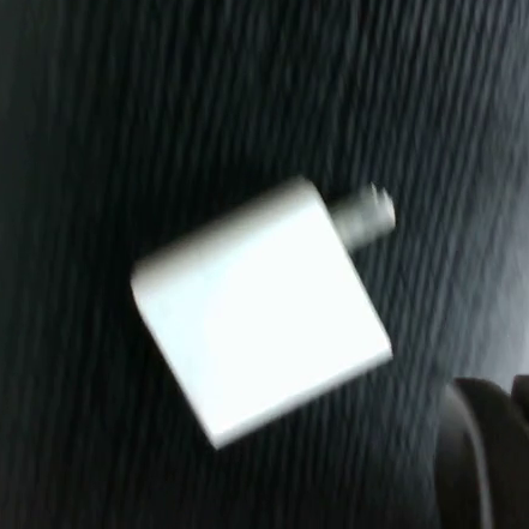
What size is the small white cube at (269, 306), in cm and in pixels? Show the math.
Real span ≈ 5.2 cm
Endpoints: (166, 360), (351, 264)
Span in the image = sqrt((351 - 166)^2 + (360 - 264)^2) = 208 px
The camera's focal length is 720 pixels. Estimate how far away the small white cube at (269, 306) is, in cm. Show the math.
Depth = focal length * real span / span in the image = 720 * 5.2 / 208 = 18.0 cm
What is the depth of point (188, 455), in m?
0.215
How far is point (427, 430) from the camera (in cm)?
21.5
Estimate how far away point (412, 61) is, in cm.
19.5
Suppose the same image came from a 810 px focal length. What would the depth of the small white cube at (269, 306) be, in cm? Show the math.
Depth = focal length * real span / span in the image = 810 * 5.2 / 208 = 20.2 cm
